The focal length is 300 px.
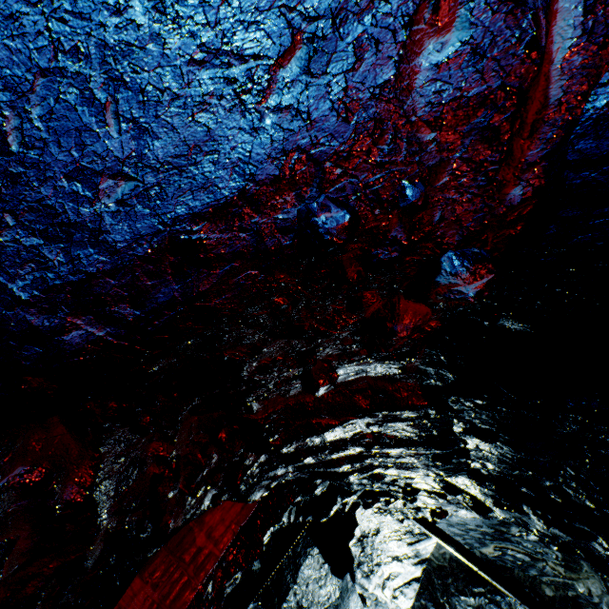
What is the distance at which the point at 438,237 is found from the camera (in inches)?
46.1

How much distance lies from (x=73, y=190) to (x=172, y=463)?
7.15 ft

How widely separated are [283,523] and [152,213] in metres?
6.30

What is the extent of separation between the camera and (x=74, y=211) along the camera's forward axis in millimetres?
1113

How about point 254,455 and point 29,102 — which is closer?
point 29,102

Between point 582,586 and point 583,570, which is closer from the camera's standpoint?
point 583,570

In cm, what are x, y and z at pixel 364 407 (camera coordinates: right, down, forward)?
(53, 90, 267)

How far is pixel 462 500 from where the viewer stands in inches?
171

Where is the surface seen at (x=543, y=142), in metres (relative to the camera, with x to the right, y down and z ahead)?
(0.82, -0.56, 1.05)

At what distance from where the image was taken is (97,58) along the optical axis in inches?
39.2

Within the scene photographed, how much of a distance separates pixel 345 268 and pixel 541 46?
0.89m

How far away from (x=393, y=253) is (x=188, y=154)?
817 millimetres

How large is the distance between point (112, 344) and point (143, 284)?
0.31 metres

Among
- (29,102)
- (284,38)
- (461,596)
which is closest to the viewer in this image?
(284,38)

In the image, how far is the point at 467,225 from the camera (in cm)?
116

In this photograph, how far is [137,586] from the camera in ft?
9.95

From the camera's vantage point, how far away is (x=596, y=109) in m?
1.00

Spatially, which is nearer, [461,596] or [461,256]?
[461,256]

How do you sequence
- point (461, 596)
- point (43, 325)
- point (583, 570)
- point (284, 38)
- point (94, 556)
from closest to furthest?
point (284, 38)
point (43, 325)
point (94, 556)
point (583, 570)
point (461, 596)

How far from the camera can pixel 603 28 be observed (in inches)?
36.6

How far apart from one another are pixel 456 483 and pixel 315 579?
8639mm

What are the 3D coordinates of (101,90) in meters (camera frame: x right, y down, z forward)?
(-0.68, -0.71, 1.02)

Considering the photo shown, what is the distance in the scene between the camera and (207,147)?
3.38ft
